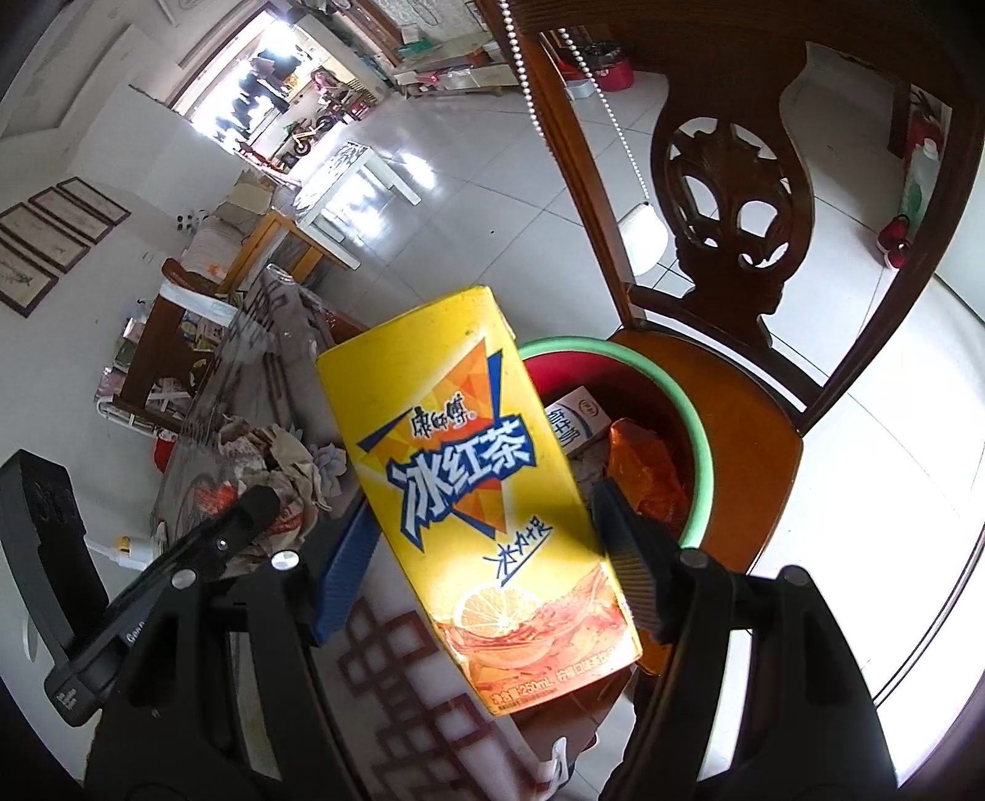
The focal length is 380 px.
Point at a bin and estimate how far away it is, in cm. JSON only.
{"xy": [699, 431], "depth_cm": 23.7}
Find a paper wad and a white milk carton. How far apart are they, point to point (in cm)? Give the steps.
Paper wad: pixel (277, 456), depth ≈ 16.4 cm
White milk carton: pixel (575, 419), depth ≈ 36.3 cm
Offset across the image ≈ 18.9 cm
Depth offset = 36.3 - 16.4 = 19.9 cm
Distance = √(offset across the image² + depth offset²) = √(18.9² + 19.9²) = 27.4 cm
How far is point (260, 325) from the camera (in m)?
0.546
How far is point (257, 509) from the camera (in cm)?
14.5
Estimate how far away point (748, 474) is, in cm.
39.8
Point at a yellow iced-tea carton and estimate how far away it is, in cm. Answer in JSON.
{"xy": [467, 493], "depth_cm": 9.9}
